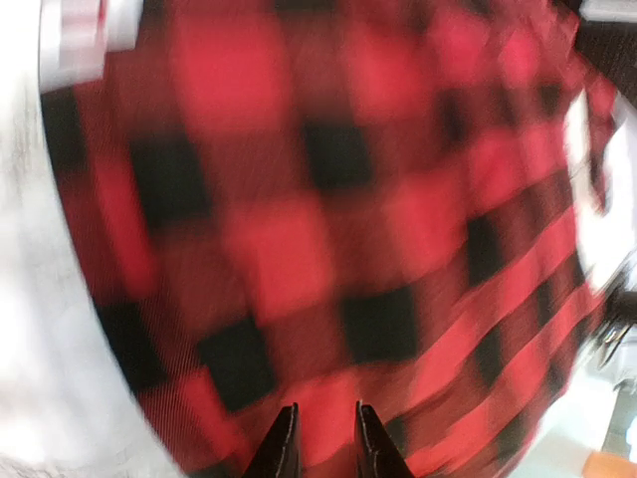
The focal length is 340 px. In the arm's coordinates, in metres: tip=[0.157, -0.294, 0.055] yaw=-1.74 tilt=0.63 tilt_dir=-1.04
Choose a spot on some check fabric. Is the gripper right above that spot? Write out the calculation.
Check fabric: pixel (315, 191)
Where the gripper would land: (277, 372)
Error right in the picture ≈ 0.018 m
Error up in the picture ≈ 0.073 m
Picture right, in the arm's axes = (cos(yaw), sin(yaw)) = (cos(-1.74), sin(-1.74)) = (-0.168, -0.986)
Picture up, in the arm's axes = (-sin(yaw), cos(yaw)) = (0.986, -0.168)
Move = error right × picture right + error up × picture up = 0.018 × (-0.168, -0.986) + 0.073 × (0.986, -0.168) = (0.069, -0.030) m
Goal = tip + move = (0.157, -0.294) + (0.069, -0.030) = (0.226, -0.324) m
Length of the move = √(0.069² + (-0.030)²) = 0.075 m
Lined up (within 0.02 m)? 0.075 ≥ 0.02, so no
